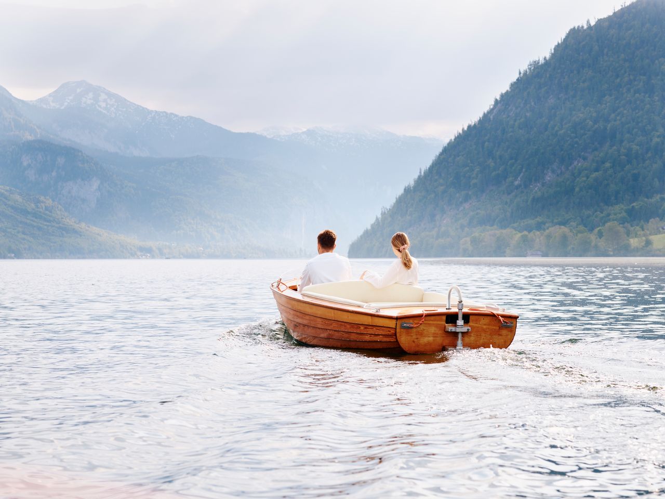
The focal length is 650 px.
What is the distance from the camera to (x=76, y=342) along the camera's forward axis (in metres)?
17.3

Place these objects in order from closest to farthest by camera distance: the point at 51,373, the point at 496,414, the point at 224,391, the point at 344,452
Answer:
the point at 344,452 < the point at 496,414 < the point at 224,391 < the point at 51,373

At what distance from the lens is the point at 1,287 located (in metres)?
50.5

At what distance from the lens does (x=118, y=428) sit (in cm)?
822

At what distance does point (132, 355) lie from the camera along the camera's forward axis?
48.5 feet

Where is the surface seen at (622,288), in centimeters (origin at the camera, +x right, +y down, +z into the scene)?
(1697, 229, 3819)

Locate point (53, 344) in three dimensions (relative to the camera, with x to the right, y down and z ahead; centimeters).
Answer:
(-716, 245, 1675)

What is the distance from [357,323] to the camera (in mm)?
13547

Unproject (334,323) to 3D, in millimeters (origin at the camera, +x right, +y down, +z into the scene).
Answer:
(51, 1607, 14273)

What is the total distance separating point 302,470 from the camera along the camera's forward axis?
6.46 meters

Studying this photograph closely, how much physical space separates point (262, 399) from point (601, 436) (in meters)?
4.76

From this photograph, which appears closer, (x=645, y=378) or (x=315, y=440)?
(x=315, y=440)

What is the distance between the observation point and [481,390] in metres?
9.69

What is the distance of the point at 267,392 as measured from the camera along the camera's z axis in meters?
10.3

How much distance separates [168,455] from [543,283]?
43.9 meters

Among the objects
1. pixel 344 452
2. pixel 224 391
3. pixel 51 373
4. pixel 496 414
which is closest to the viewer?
pixel 344 452

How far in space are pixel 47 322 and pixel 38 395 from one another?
543 inches

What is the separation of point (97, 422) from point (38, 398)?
210cm

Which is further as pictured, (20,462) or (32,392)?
(32,392)

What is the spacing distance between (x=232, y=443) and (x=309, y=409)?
5.57 feet

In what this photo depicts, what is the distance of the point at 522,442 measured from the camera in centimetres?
707

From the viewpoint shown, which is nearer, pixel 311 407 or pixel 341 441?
pixel 341 441

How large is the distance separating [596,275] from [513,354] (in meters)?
48.7
